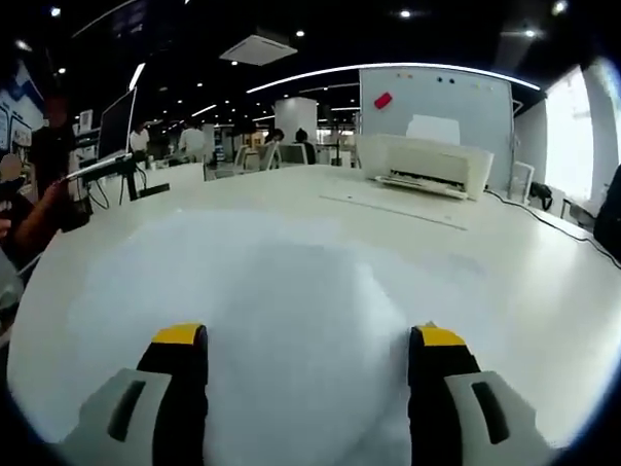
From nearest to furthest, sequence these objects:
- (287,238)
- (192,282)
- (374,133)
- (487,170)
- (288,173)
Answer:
1. (192,282)
2. (287,238)
3. (487,170)
4. (288,173)
5. (374,133)

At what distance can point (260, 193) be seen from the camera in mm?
468

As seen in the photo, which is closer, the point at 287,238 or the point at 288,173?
the point at 287,238

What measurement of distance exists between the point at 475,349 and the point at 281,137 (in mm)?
3845

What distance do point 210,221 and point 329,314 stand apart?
23.9 cm

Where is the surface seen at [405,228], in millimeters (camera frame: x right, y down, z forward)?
(132, -5, 279)

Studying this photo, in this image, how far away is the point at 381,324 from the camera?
12.3cm

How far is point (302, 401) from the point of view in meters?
0.076

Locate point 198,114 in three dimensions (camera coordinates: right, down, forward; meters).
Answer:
(-2.946, -3.126, 4.537)

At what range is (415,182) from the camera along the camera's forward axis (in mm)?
567

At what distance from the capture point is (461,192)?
0.470 m

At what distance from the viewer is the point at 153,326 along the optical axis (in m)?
0.107

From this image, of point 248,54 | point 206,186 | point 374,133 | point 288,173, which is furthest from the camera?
point 248,54

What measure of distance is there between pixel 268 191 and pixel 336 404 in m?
0.459

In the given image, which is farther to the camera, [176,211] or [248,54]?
[248,54]

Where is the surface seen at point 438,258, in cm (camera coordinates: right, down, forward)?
(13.5, 2.7, 19.9)

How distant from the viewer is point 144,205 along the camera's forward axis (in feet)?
1.357

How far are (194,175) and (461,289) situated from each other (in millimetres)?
2210

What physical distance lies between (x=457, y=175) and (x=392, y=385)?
62.9 centimetres

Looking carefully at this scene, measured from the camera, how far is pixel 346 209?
1.172ft

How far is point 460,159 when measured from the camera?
472 mm

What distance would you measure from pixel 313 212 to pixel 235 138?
5.291m

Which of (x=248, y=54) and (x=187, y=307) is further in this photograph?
(x=248, y=54)
